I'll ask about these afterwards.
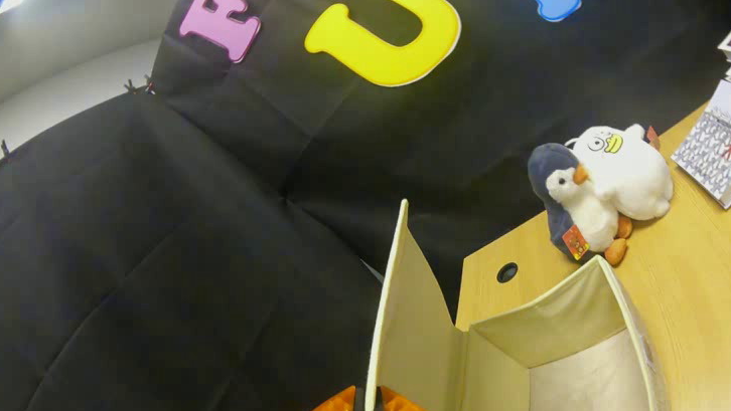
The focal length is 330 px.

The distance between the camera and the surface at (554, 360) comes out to 343 mm.
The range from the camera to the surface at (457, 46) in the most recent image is 576 mm.
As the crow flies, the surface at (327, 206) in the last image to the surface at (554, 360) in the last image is 749 mm.
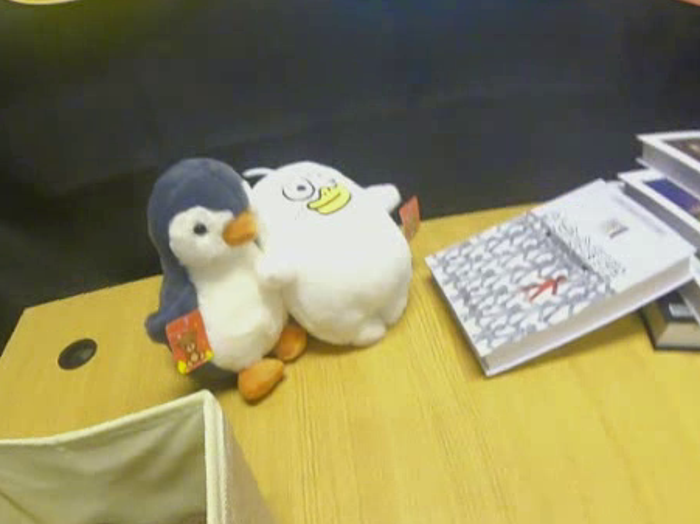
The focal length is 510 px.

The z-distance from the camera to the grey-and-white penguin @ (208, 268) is 418 mm.
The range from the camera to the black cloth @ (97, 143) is 582 mm.
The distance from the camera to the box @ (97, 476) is 245 mm.
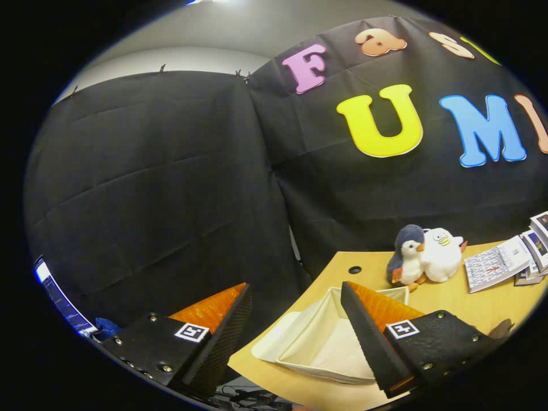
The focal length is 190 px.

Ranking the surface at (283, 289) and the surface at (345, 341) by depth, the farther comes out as the surface at (283, 289).
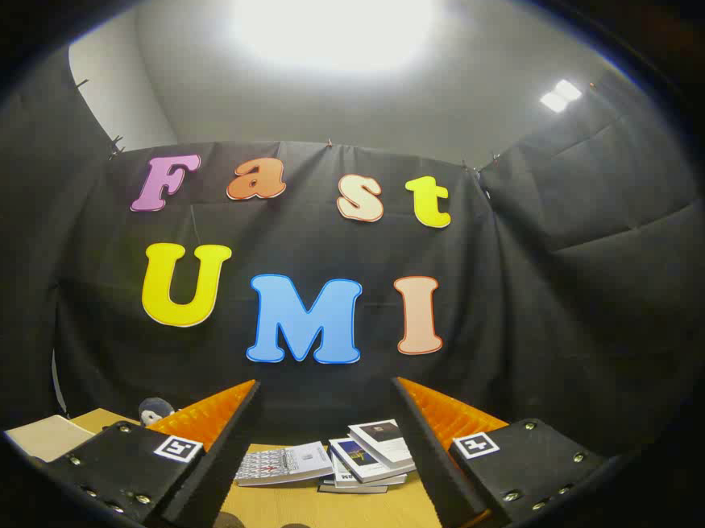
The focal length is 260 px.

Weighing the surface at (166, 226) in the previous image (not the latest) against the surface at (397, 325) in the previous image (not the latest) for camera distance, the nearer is the surface at (397, 325) in the previous image (not the latest).
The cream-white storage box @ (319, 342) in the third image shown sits 305 mm from the camera.
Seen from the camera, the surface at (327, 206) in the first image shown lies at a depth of 955 mm.
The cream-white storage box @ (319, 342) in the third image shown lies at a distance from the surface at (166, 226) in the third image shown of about 644 mm.
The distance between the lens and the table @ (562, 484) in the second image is 341 mm.
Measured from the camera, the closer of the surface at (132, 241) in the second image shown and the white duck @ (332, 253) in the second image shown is the white duck @ (332, 253) in the second image shown.
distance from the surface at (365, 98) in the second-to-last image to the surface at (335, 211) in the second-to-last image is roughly 594 mm
